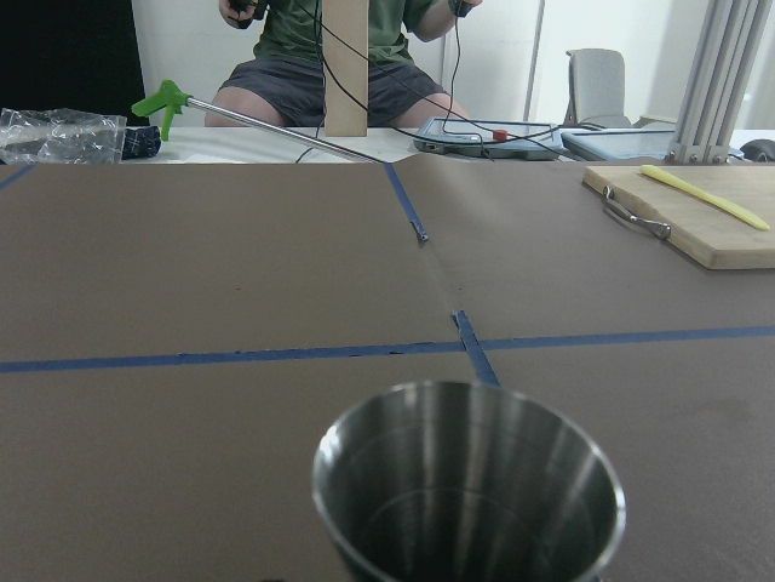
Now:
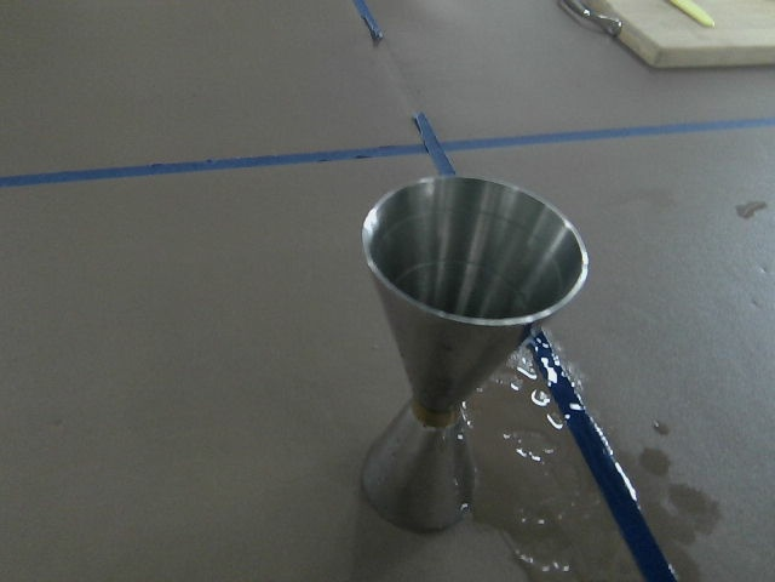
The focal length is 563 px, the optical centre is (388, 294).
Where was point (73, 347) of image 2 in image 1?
[36, 560]
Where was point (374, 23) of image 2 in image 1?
[421, 227]
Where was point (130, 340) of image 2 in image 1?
[101, 555]
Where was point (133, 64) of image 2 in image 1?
[188, 260]
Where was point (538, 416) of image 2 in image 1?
out of view
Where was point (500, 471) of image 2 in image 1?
out of view
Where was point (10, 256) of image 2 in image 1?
[8, 446]
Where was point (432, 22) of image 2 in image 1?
[478, 226]
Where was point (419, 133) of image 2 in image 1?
[458, 331]
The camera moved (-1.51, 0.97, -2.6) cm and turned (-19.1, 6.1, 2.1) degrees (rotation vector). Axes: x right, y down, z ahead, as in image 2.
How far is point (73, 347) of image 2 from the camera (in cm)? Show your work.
Match in image 1: (36, 560)
Lens distortion: small
Without the rotation = (36, 560) rotated by (19.1, -6.1, -2.1) degrees = (-6, 378)
Disparity in x = -6 - 73 = -79 px
Pixels from centre = -6 - 388 = -394 px
Depth = (focal length * move right - pixels from centre * move ahead) / disparity = (563 * (-1.51) - (-394) * (-2.6)) / (-79) = (-850.13 - 1024.4) / (-79) = -1874.53 / (-79) = 23.7 cm
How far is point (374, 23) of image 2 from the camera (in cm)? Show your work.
Match in image 1: (421, 227)
Lens distortion: small
Without the rotation = (421, 227) rotated by (19.1, -6.1, -2.1) degrees = (354, 21)
Disparity in x = 354 - 374 = -20 px
Pixels from centre = 354 - 388 = -34 px
Depth = (focal length * move right - pixels from centre * move ahead) / disparity = (563 * (-1.51) - (-34) * (-2.6)) / (-20) = (-850.13 - 88.4) / (-20) = -938.53 / (-20) = 46.9 cm
